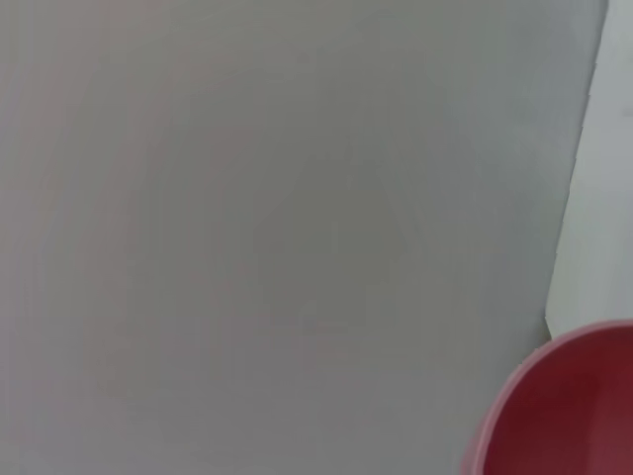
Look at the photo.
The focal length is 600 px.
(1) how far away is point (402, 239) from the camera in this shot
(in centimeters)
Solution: It's about 43 centimeters away.
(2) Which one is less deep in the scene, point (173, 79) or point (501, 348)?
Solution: Point (173, 79).
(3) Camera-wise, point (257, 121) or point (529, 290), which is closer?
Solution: Closer: point (257, 121)
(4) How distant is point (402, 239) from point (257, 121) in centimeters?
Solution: Around 13 centimeters, point to point.
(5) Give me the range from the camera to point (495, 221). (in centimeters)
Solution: It's about 48 centimeters away.
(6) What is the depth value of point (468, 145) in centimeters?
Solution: Maybe 48 centimeters.
